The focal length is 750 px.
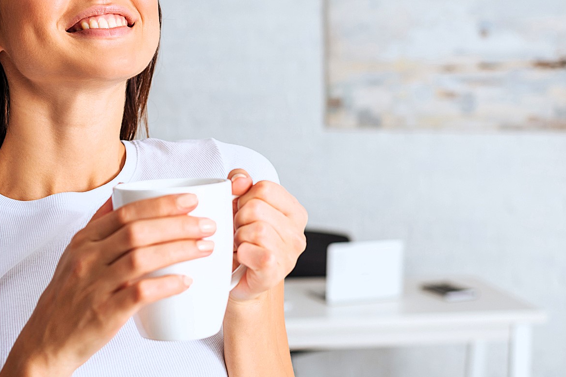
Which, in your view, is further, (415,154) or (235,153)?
(415,154)

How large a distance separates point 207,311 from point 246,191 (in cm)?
13

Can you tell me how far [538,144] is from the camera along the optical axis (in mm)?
3530

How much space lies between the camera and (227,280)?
67 cm

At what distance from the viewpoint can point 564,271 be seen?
3549 mm

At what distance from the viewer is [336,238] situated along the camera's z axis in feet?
11.4

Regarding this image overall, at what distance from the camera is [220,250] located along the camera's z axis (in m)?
0.64

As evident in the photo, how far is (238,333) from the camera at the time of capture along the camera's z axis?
0.87 meters

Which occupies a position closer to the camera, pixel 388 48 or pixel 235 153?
pixel 235 153

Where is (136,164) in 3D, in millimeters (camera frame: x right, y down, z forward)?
(-197, -33, 1001)

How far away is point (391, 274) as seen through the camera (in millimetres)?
2799

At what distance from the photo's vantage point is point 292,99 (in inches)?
154

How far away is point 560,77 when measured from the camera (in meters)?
3.46

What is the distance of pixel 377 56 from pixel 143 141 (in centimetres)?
280

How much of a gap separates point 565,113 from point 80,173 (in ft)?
9.72

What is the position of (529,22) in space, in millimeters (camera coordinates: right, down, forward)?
(1121, -758, 3476)

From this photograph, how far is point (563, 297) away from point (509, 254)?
0.30 metres

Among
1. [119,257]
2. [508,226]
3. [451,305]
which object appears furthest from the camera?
[508,226]

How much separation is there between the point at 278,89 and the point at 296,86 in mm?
98

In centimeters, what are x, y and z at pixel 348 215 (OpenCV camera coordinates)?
(33, 14, 386)

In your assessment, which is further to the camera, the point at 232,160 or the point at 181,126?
the point at 181,126

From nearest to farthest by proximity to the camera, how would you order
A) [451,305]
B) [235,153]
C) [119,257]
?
[119,257] < [235,153] < [451,305]

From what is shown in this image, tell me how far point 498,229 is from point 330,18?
1.32 metres
